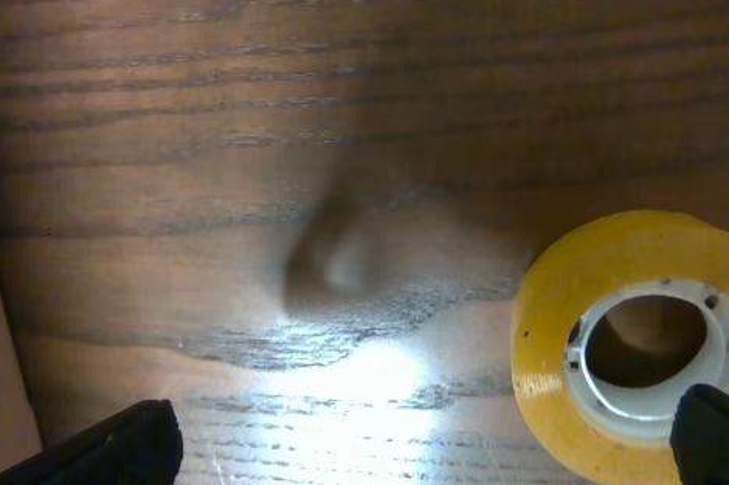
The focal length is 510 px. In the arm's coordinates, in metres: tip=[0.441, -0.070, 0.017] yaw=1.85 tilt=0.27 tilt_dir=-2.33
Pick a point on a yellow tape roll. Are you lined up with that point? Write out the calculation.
Yellow tape roll: pixel (549, 363)
Spot straight below the gripper: (435, 373)
Gap right in the image ≈ 0.024 m
Gap up in the image ≈ 0.013 m
Image right, in the arm's axes = (cos(yaw), sin(yaw)) = (cos(1.85), sin(1.85)) = (-0.276, 0.961)
Image up, in the arm's axes = (-sin(yaw), cos(yaw)) = (-0.961, -0.276)
Move = gap right × image right + gap up × image up = 0.024 × (-0.276, 0.961) + 0.013 × (-0.961, -0.276) = (-0.019, 0.019) m
Goal = tip + move = (0.441, -0.070) + (-0.019, 0.019) = (0.422, -0.051) m
Distance to move = √((-0.019)² + 0.019²) = 0.027 m
Lined up (within 0.02 m)? 0.027 ≥ 0.02, so no
